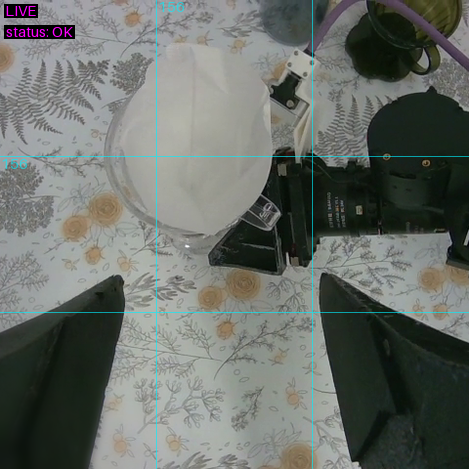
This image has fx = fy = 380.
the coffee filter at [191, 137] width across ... 9.1 cm.
